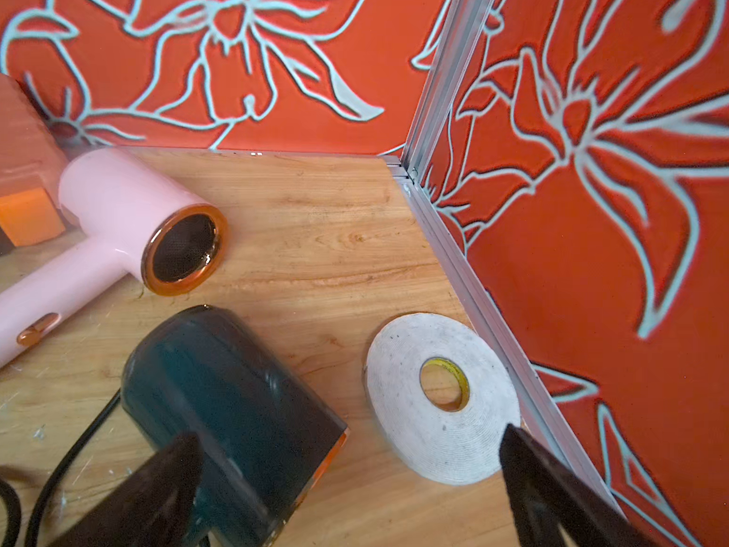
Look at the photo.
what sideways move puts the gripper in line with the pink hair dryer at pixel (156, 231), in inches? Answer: left by 5.3
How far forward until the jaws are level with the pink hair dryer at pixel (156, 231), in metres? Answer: 0.139
